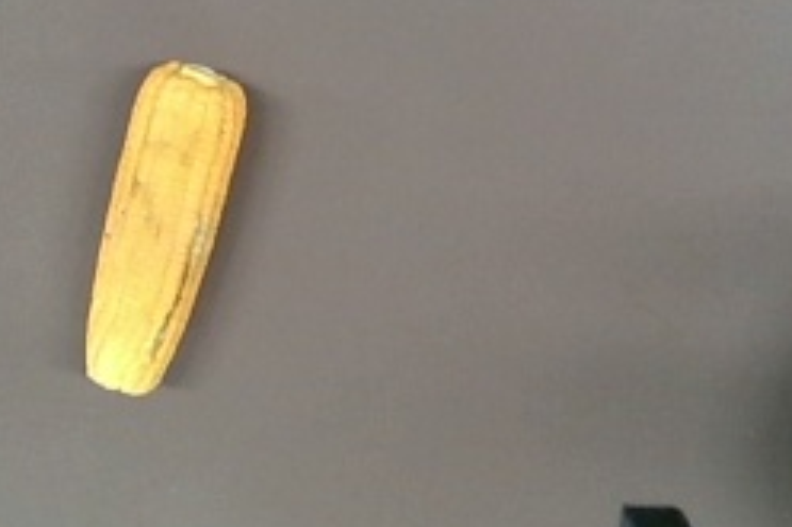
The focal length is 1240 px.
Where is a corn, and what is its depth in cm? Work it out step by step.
Position in the image: (183, 145)
Edge pixels: (119, 392), (200, 69)
Apparent span = sqrt((200 - 119)^2 + (392 - 69)^2) = 333 px
True span: about 15.3 cm
Depth = focal length * true span / apparent span = 1240 * 15.3 / 333 = 57.0 cm
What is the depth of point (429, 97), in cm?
57.6
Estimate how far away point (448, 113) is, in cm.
57.7
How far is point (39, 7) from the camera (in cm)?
57.3
